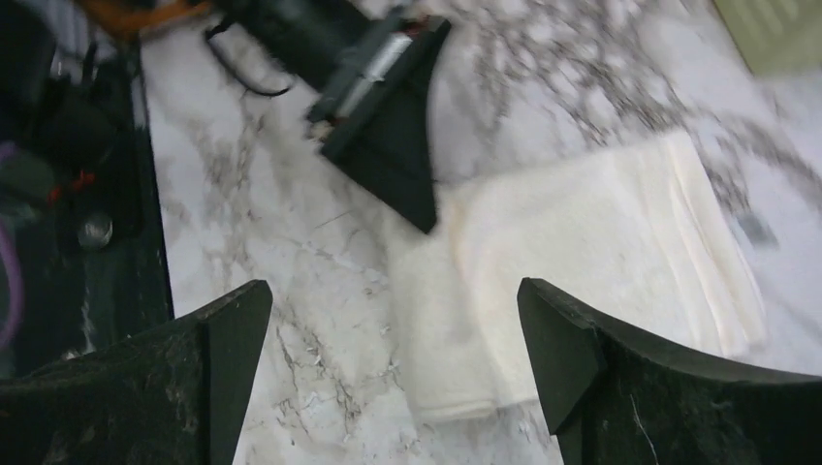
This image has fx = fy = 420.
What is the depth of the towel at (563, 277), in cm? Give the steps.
True span ≈ 24.2 cm
Edge pixels: (395, 317), (732, 237)
Apparent span = √((732 − 395)² + (317 − 237)²) = 346 px
Depth = focal length × true span / apparent span = 420 × 24.2 / 346 = 29.4 cm
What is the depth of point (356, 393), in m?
0.280
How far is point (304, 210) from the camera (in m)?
0.332
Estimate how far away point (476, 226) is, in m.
0.299
